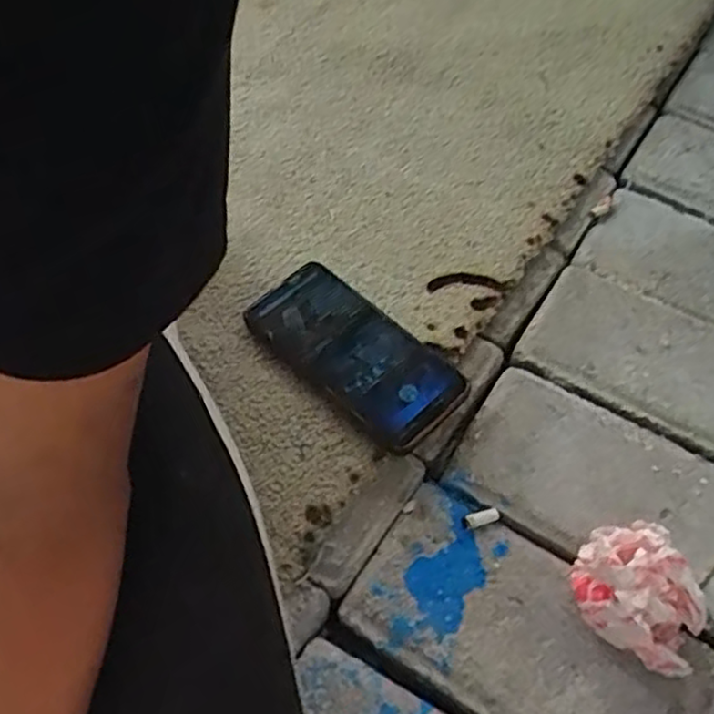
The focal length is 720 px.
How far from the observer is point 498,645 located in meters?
0.425

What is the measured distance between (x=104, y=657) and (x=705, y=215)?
0.602 metres

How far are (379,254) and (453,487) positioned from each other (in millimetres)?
201

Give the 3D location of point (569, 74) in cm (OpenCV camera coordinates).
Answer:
(21.0, -27.9, 71.4)

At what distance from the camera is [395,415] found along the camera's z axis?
19.13 inches

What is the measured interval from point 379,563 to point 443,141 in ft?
1.299

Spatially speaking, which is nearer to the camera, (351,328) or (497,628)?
(497,628)

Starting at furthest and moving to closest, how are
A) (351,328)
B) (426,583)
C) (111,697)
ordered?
(351,328) > (426,583) > (111,697)

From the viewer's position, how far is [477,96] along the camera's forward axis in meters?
0.702

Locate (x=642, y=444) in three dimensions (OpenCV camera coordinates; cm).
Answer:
(19.9, 6.1, 50.4)

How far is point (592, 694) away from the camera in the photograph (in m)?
0.408

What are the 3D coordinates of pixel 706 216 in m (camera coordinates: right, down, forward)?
(0.314, -0.126, 0.650)

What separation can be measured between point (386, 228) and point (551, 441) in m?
0.219

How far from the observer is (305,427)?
0.487 m

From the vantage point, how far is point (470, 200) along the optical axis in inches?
24.23

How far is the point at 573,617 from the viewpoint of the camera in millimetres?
432

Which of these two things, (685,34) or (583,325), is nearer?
(583,325)

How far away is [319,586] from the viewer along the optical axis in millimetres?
442

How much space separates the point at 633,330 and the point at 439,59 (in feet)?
1.164

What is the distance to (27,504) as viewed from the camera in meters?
0.281

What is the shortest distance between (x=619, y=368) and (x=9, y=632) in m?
0.429

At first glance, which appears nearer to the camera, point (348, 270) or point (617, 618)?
point (617, 618)

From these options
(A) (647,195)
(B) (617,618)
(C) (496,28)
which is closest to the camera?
(B) (617,618)
